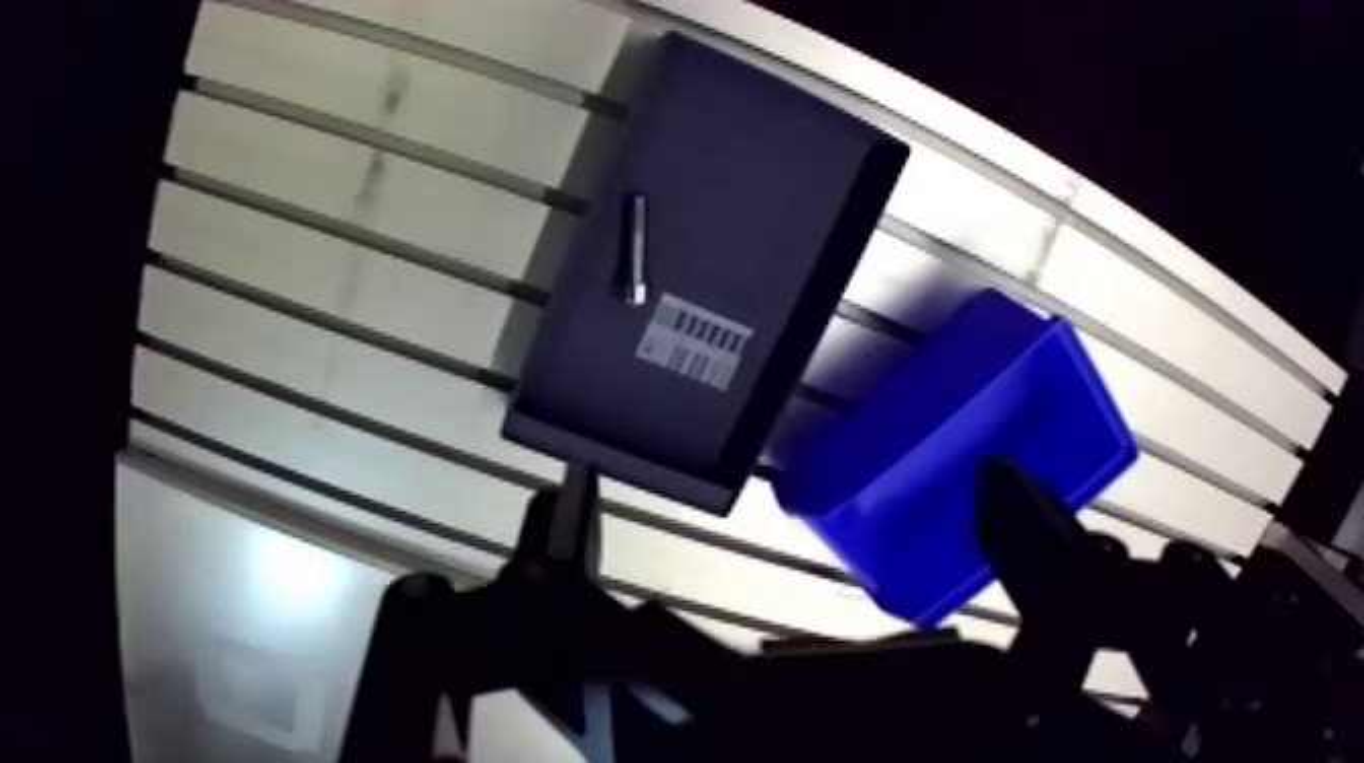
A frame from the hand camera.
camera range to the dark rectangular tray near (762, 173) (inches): 14.2
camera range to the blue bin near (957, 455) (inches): 16.8
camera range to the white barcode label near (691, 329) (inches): 15.2
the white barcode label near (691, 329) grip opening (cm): 3.5
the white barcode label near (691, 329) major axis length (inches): 2.0
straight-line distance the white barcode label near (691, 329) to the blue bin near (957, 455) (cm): 17.6
